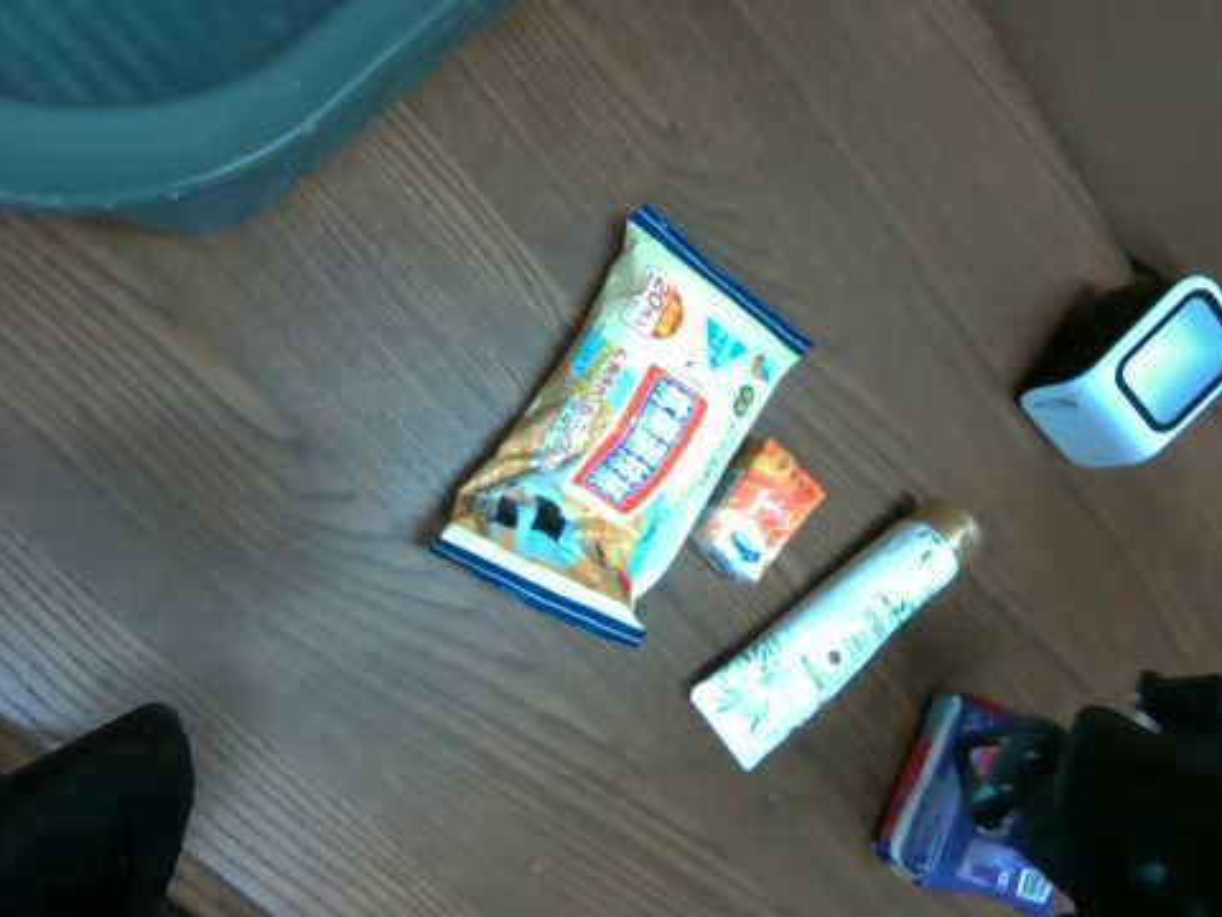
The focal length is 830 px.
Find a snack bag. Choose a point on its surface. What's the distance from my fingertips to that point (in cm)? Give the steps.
Where the fingertips would meet: at (601, 753), depth ≈ 9.5 cm
Snack bag: at (581, 505), depth ≈ 46.3 cm
Forward = object depth - fingertip depth = 46.3 - 9.5 = 36.8 cm
Right of the fingertips ≈ -1.5 cm
Down from the fingertips ≈ -0.9 cm
Straight-line distance = √(forward² + right² + down²) = √(36.8² + (-1.5)² + (-0.9)²) = 36.8 cm
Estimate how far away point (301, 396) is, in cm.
42.3
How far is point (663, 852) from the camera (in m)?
0.510
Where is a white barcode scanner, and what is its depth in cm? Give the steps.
Pixel: (1146, 357)
Edges: (1085, 311), (1187, 421)
Apparent span = √((1187 - 1085)² + (421 - 311)²) = 150 px
Actual span ≈ 10.4 cm
Distance = focal length · actual span / apparent span = 830 · 10.4 / 150 = 57.5 cm
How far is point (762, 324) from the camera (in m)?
0.491
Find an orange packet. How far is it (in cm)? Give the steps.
Pixel: (767, 500)
Edges: (712, 564), (793, 463)
Apparent span = √((793 - 712)² + (564 - 463)²) = 129 px
Actual span ≈ 7.9 cm
Distance = focal length · actual span / apparent span = 830 · 7.9 / 129 = 50.8 cm
